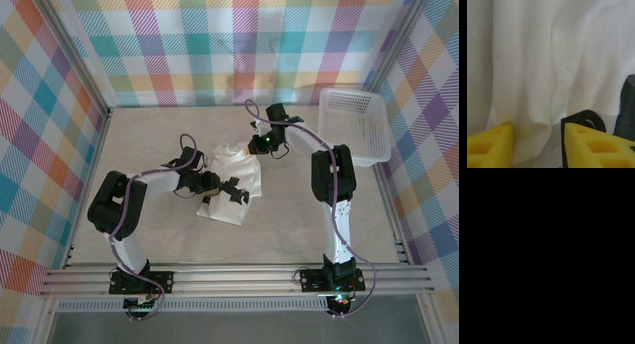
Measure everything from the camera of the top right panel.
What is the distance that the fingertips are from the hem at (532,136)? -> 7 millimetres
